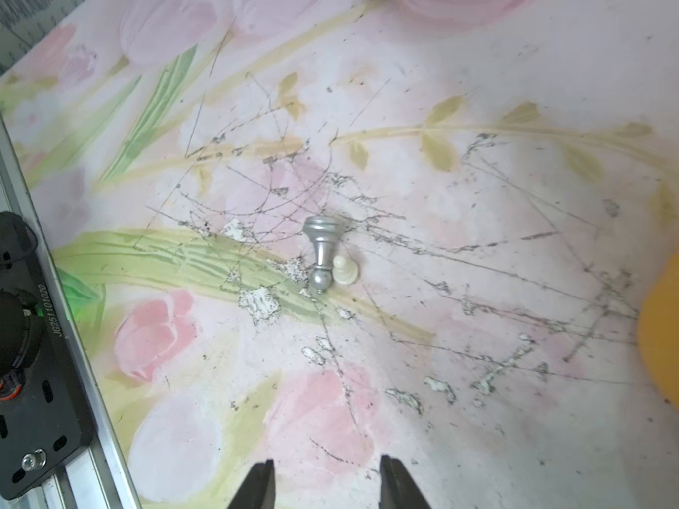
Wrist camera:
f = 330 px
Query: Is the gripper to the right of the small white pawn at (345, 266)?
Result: no
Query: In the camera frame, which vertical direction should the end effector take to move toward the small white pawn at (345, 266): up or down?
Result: up
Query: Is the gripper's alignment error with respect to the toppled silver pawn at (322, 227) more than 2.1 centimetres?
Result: yes
